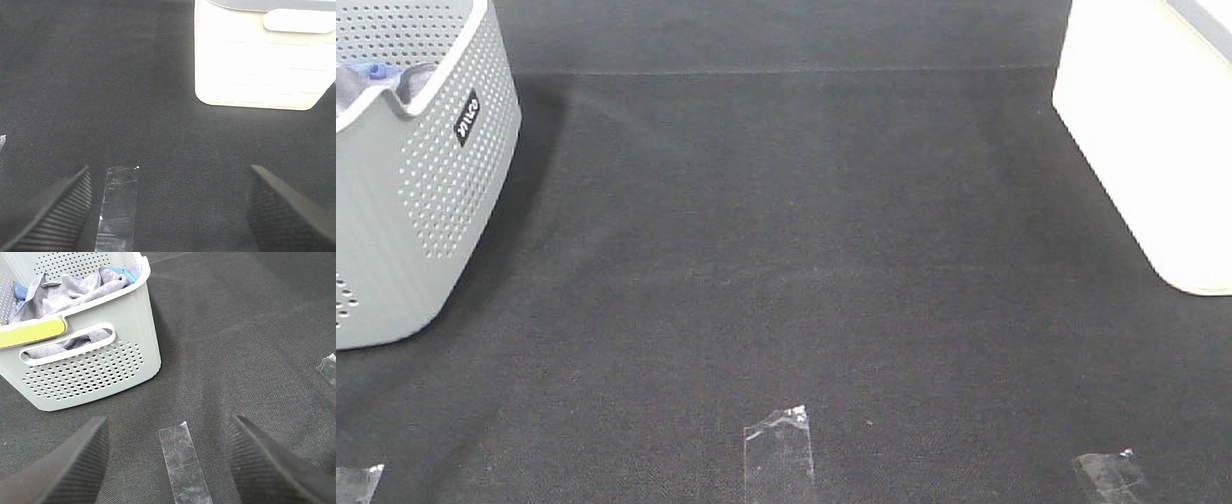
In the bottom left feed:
Relative to where the hand is now, is the basket at (89, 377) left or right?
Answer:
left
Relative to where the hand is now, is the yellow strip at (31, 333) left or right?
Answer:
left
Along the hand's up/down axis, how far is the yellow strip at (31, 333) from the gripper's pointing line in centimeters?
Answer:
0.1 cm up
Is the basket at (89, 377) still farther away than 40 cm along the line the tool tip is pointing?
Answer:
no
